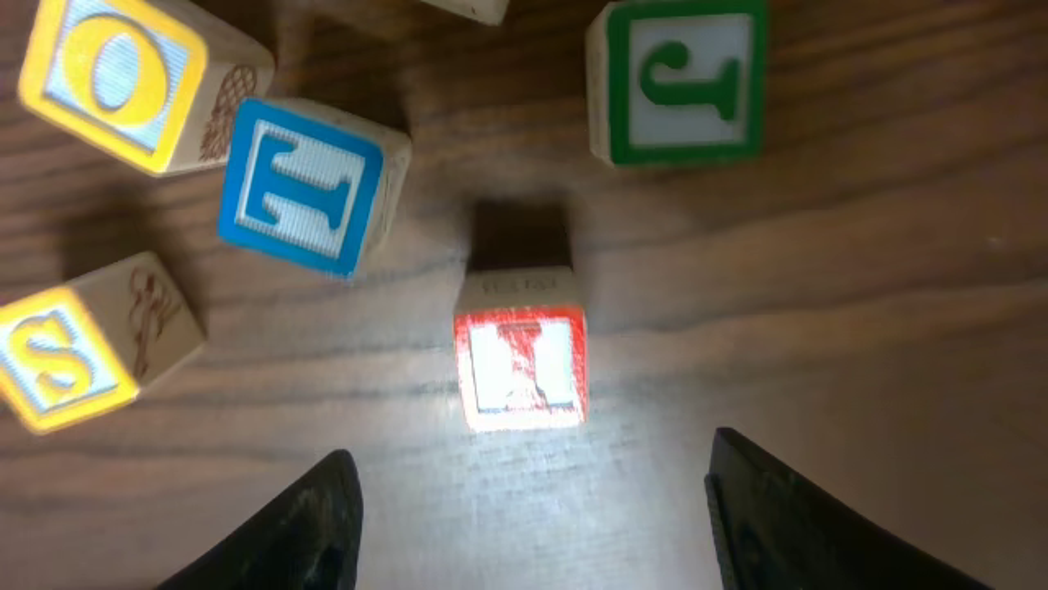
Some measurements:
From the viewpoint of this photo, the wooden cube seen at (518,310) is 0.12 meters away.
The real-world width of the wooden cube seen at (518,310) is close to 0.03 meters.
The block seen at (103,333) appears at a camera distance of 0.12 meters.
